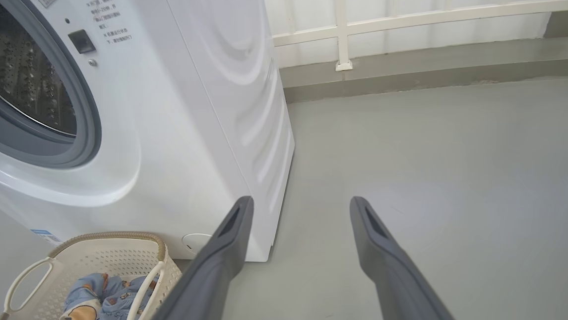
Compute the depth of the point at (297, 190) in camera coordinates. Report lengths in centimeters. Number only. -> 64.5
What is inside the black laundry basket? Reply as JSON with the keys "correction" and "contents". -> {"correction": "the basket is cream, not black", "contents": "blue patterned fabric with some orange-tan parts"}
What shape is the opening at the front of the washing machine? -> Round
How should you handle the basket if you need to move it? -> Grip it by a handle and lift it slowly and level so that nothing inside spills out.
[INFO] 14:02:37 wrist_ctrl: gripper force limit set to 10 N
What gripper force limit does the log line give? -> 10 N
